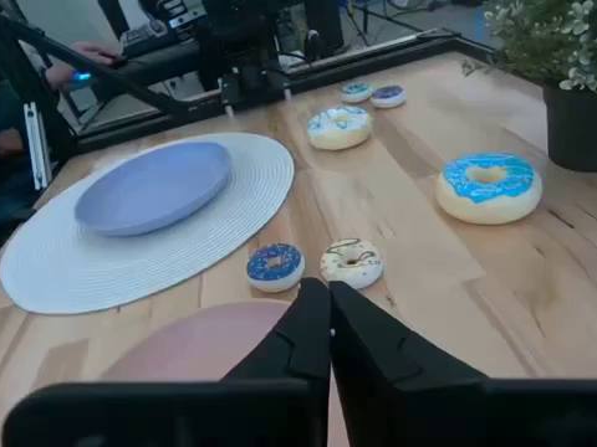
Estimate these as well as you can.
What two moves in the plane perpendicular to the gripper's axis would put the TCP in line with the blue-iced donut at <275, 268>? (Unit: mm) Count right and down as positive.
-22, 90
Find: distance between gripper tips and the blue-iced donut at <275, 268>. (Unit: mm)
217
